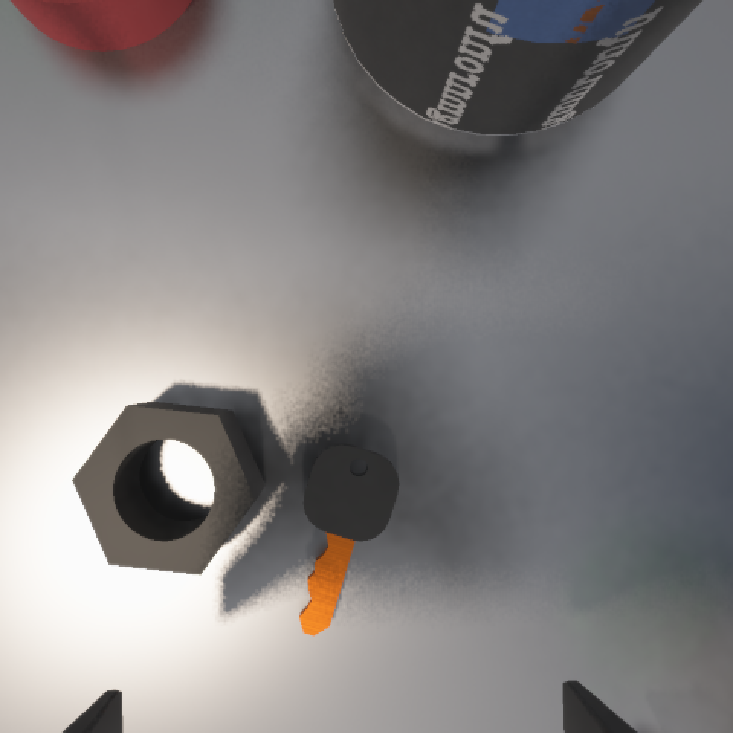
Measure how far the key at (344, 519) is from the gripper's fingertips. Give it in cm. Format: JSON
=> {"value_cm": 4.0}
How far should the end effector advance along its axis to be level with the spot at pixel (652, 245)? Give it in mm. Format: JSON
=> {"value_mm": 36}
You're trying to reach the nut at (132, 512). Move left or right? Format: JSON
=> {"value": "left"}
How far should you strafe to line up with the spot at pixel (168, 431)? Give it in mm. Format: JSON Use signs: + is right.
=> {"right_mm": -35}
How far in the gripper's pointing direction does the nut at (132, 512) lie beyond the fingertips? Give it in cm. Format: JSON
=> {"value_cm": 2.5}
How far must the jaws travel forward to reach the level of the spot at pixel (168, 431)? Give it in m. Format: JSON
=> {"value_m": 0.019}
